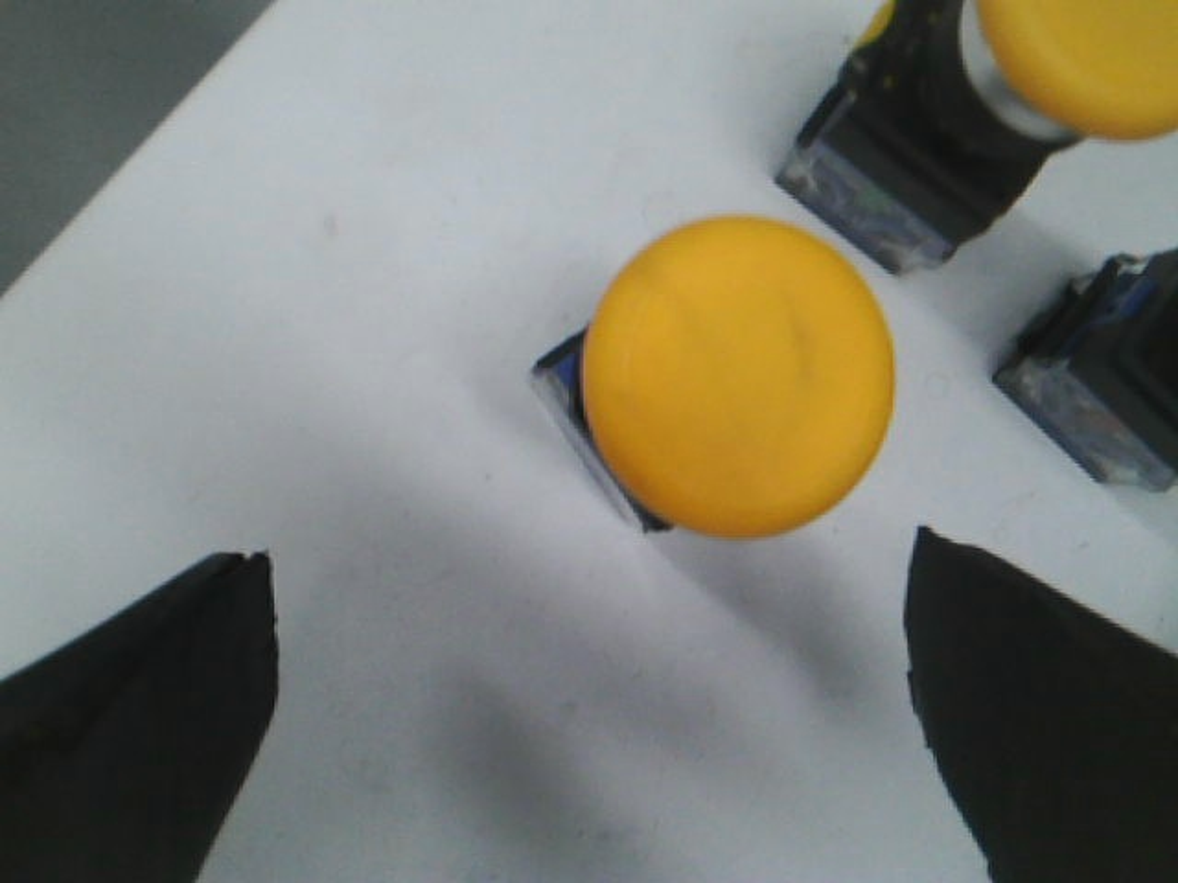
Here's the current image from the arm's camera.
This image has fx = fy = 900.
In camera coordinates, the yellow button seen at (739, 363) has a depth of four inches.
